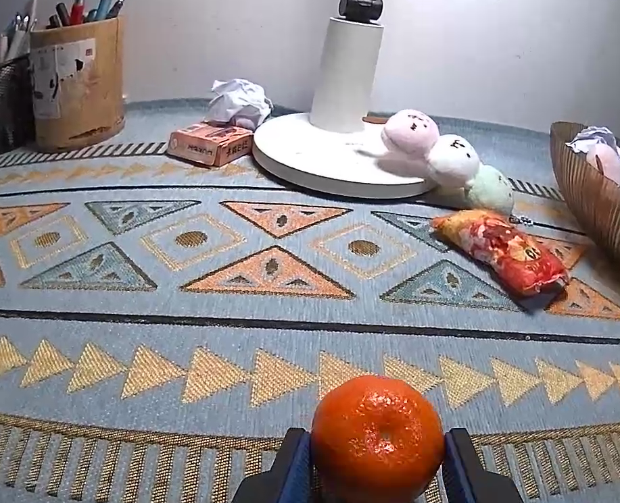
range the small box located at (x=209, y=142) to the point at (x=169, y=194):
6 centimetres
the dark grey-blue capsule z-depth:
not in frame
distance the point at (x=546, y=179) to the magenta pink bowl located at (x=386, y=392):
no magenta pink bowl in view
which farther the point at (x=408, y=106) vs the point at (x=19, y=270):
the point at (x=408, y=106)
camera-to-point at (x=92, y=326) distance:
17 centimetres
